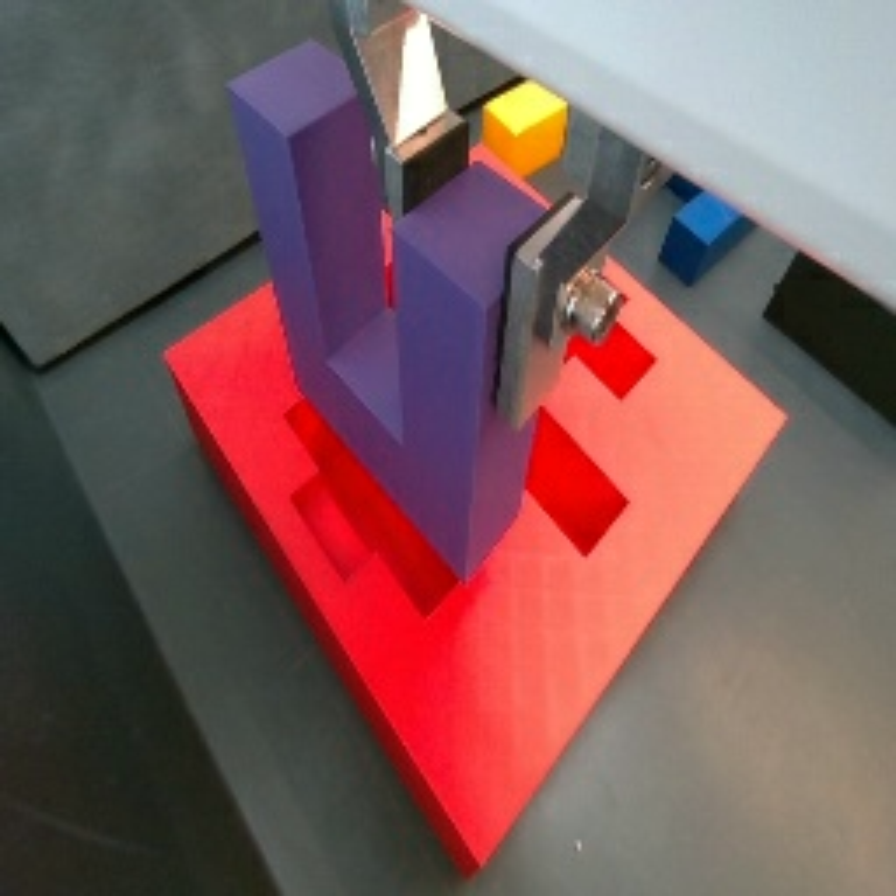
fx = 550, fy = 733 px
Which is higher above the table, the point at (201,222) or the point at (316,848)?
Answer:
point at (201,222)
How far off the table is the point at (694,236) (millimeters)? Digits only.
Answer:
29
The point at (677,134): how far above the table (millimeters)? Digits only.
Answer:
230
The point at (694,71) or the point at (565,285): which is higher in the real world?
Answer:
point at (694,71)
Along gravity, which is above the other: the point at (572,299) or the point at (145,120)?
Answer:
point at (572,299)
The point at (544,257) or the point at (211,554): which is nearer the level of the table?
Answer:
point at (211,554)
